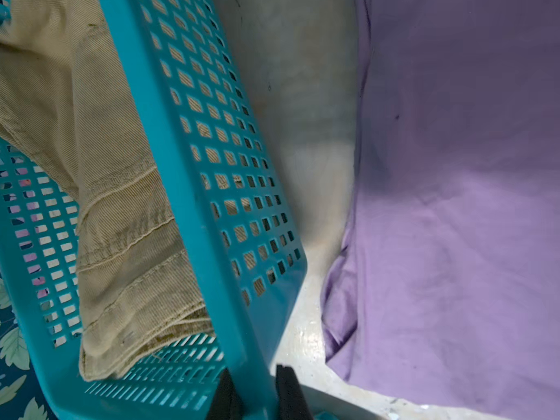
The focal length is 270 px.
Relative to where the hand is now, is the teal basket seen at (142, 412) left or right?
left
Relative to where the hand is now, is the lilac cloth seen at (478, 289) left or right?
right
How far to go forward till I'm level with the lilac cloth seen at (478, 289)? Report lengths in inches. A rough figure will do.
2
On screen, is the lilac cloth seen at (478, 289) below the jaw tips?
no
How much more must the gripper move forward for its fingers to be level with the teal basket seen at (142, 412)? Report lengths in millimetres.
28
